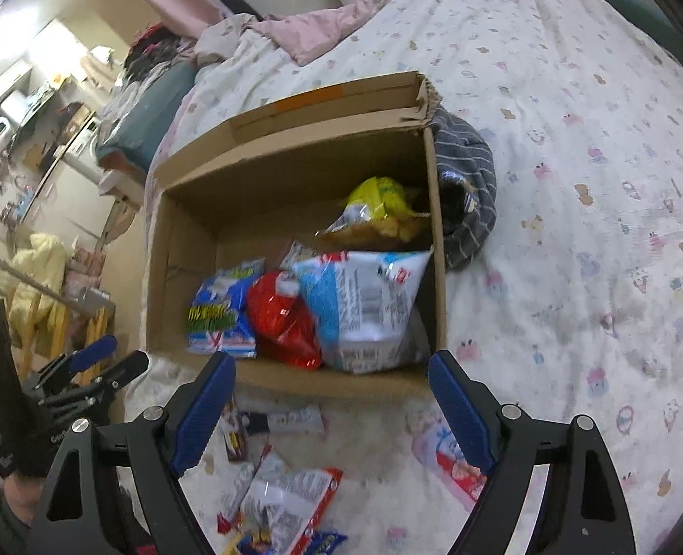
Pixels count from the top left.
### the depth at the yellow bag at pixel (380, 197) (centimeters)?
21.3

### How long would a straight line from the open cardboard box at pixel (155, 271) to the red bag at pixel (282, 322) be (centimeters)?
15.1

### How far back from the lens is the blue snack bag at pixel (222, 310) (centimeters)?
26.6

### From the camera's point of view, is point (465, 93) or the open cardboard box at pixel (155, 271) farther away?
point (465, 93)

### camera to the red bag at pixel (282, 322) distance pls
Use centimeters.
24.6

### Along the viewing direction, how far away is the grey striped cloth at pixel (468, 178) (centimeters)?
23.5

